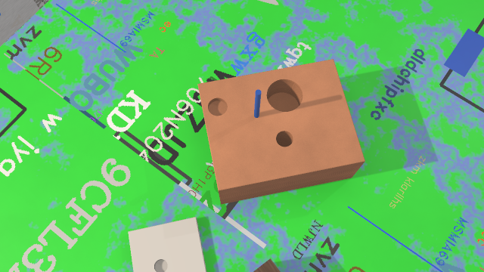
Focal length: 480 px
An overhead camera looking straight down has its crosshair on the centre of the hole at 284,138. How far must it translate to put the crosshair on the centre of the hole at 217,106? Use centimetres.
7
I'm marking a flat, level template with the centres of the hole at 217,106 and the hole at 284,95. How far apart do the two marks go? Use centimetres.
6
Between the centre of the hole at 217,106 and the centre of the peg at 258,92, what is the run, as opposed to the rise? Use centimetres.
4
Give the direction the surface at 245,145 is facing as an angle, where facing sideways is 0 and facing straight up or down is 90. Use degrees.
90
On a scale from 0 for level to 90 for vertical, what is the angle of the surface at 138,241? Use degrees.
0
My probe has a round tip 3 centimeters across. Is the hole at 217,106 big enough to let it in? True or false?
false
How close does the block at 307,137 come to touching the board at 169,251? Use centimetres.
3
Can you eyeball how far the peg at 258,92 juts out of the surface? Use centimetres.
5
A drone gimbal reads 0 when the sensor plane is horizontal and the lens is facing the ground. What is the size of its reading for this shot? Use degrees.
20
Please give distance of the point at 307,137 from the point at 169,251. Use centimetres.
17
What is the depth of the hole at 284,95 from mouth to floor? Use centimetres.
3
